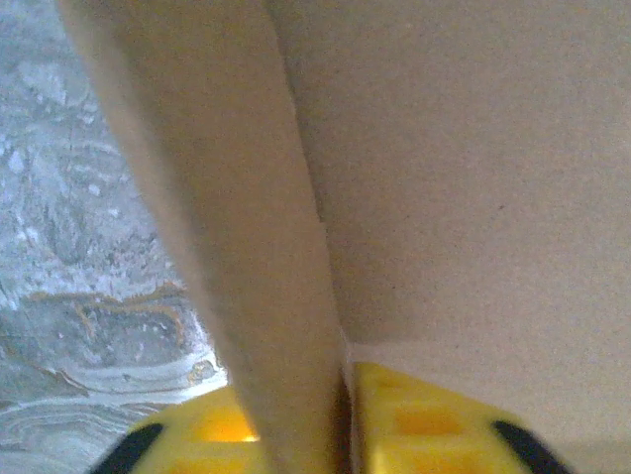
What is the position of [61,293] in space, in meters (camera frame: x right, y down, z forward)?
(-0.070, 0.015, 0.107)

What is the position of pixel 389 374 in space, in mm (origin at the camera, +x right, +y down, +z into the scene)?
(16, 29, 81)

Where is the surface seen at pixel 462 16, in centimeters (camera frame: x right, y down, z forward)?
(3.1, -4.7, 8.2)

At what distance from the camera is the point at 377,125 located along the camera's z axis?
0.091 metres

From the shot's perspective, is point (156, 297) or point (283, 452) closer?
point (283, 452)

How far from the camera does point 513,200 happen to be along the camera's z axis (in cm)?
9.9

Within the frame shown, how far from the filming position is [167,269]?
10.6cm

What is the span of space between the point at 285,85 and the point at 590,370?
0.124 m

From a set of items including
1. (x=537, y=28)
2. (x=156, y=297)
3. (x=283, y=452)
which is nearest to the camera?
(x=283, y=452)

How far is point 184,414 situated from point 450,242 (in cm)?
7.5

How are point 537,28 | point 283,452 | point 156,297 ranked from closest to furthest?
point 283,452
point 537,28
point 156,297

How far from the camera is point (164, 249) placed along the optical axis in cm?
10.4

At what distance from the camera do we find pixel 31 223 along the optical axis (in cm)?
9.9

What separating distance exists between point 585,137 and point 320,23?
0.069 m

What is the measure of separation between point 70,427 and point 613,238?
171 millimetres

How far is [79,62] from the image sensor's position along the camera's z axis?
0.286ft

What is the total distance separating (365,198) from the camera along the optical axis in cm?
9.8

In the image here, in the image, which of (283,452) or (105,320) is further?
(105,320)

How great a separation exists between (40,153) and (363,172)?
7.8 centimetres

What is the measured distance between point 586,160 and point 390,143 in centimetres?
5.0

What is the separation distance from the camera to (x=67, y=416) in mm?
122

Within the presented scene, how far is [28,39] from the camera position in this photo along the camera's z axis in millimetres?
85

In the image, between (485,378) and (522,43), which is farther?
(485,378)
